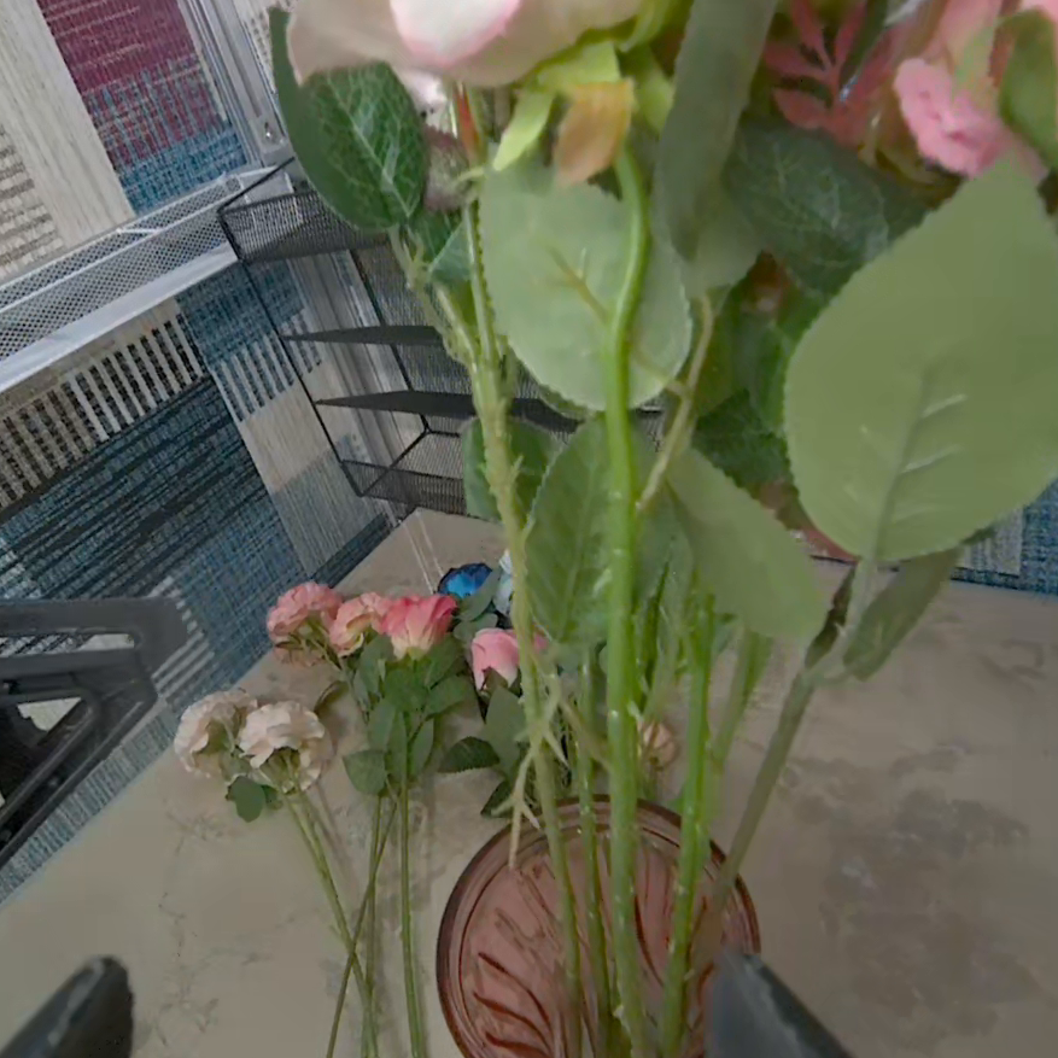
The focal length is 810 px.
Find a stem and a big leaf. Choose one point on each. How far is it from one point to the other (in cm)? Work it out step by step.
Stem: pixel (621, 655), depth ~ 19.9 cm
Big leaf: pixel (943, 363), depth ~ 13.3 cm
Gap across the image ~ 6.4 cm
Depth gap = 19.9 - 13.3 = 6.6 cm
Straight-line distance = sqrt(gap across the image**2 + depth gap**2) = sqrt(6.4**2 + 6.6**2) = 9.2 cm
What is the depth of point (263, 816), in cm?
66.5
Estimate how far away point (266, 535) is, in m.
0.923
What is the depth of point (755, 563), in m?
0.183
